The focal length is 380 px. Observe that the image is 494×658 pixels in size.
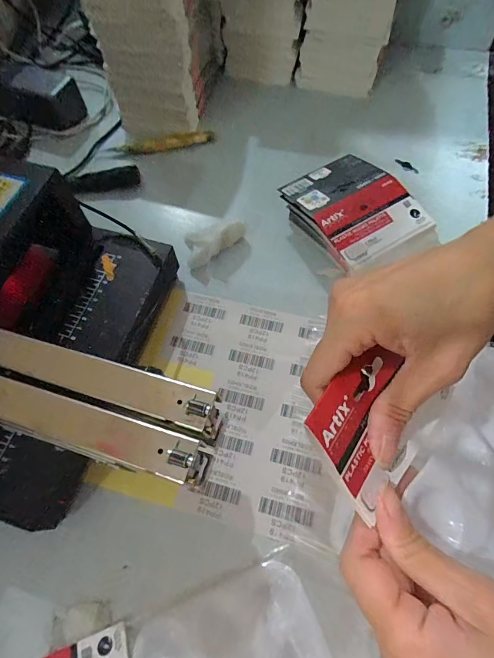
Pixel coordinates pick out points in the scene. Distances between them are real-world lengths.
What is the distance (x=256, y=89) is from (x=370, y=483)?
536 mm

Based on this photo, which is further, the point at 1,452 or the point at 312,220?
the point at 312,220

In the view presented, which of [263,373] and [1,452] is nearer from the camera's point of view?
[1,452]

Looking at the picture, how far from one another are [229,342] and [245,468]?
0.389 feet

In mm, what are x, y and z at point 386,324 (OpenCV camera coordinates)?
(62, -2, 168)

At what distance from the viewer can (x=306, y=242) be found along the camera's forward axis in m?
0.419

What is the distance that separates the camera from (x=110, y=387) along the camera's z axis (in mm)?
239

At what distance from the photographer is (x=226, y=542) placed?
11.55 inches

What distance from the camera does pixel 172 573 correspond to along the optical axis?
11.25 inches

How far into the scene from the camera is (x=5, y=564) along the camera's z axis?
0.297m

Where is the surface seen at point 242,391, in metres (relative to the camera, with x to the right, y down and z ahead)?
(-0.005, 0.058, 0.349)

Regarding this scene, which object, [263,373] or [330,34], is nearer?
[263,373]

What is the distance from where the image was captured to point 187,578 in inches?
11.14

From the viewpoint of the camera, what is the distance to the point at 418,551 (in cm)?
16.5

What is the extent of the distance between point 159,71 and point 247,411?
40.4 centimetres

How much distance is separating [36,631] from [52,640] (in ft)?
0.052

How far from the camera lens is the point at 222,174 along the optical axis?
48.8cm

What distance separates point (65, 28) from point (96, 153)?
0.877 ft

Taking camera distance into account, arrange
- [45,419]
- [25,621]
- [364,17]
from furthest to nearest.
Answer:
1. [364,17]
2. [25,621]
3. [45,419]

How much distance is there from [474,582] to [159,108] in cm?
53.8

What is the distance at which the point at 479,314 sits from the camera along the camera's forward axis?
0.166m

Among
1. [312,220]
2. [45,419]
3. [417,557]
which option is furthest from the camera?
[312,220]

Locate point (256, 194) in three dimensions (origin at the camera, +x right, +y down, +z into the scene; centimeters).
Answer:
(1.2, -17.1, 47.7)
